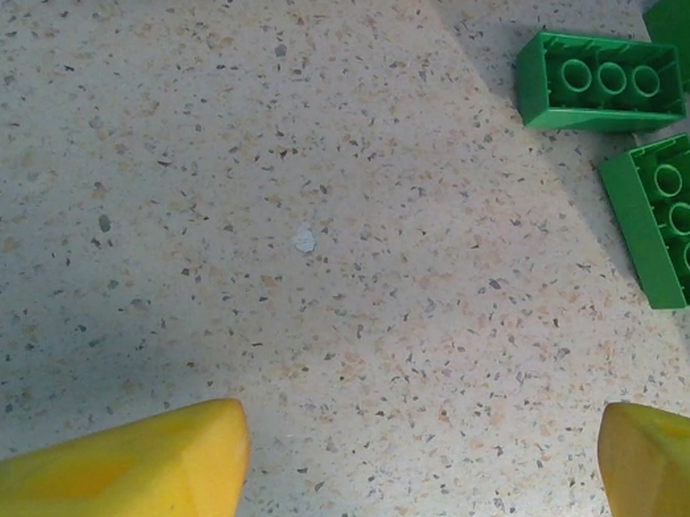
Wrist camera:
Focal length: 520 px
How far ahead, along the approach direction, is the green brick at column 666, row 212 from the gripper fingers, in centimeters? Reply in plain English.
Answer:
Roughly 11.8 centimeters.
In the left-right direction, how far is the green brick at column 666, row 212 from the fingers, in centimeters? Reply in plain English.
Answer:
About 9.5 centimeters right.
